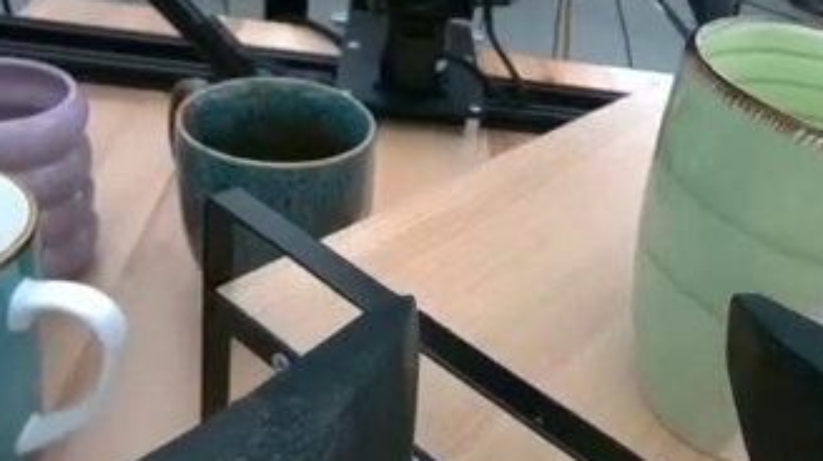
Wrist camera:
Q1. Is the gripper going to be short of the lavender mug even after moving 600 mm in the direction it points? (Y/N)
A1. N

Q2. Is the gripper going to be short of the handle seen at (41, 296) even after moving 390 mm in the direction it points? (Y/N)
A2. N

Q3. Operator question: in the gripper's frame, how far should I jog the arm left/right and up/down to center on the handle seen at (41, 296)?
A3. 183 mm to the left, then 88 mm down

